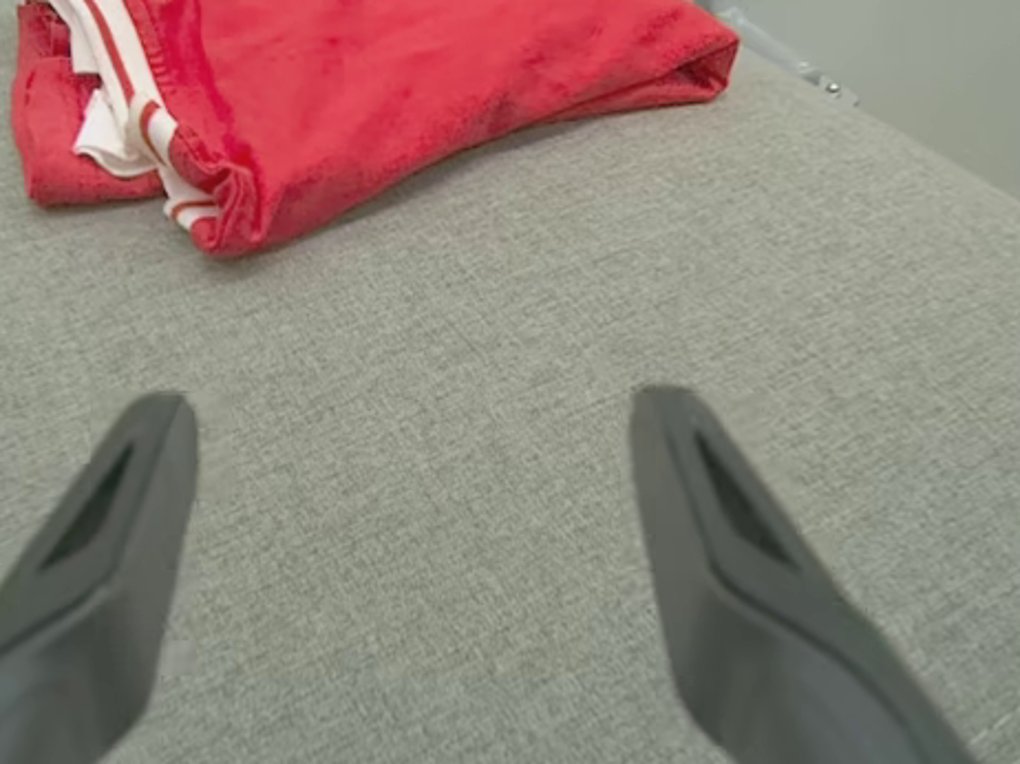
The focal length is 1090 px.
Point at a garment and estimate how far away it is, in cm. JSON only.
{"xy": [259, 71], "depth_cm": 31.9}
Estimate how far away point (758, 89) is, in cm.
37.2
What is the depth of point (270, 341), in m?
0.266
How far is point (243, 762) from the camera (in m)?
0.194
